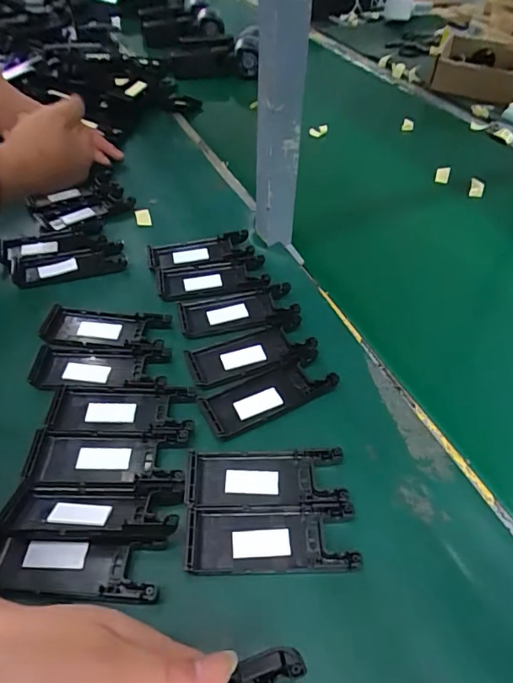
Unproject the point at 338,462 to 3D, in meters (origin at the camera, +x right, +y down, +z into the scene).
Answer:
(0.056, 0.083, 0.325)

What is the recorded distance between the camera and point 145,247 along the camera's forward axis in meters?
0.49

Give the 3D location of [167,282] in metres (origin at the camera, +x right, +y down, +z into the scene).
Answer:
(-0.086, -0.058, 0.457)

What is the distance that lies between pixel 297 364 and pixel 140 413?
126 mm

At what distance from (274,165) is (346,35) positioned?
116.0 centimetres

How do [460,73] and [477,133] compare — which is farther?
[460,73]

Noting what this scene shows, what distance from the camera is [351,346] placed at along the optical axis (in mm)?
408

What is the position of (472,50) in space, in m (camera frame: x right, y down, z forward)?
(0.428, -0.579, 0.940)

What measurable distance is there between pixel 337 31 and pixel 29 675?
154.3cm

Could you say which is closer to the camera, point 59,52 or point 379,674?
point 379,674

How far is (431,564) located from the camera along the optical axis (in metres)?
0.28

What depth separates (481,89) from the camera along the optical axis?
86.8 cm

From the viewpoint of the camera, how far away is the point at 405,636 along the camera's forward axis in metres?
0.26

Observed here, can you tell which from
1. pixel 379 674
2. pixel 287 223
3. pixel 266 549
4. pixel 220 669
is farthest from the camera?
pixel 287 223

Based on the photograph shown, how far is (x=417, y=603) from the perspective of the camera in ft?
0.89

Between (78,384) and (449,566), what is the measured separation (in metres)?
0.28

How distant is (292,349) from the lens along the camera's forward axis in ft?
1.27

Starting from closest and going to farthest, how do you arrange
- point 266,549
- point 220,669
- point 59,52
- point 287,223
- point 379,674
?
point 220,669 < point 379,674 < point 266,549 < point 287,223 < point 59,52

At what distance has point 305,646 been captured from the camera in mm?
261

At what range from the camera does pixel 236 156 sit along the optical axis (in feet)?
3.14

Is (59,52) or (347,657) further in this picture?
(59,52)

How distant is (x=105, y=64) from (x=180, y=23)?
0.37 m

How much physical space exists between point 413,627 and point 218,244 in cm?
36.3
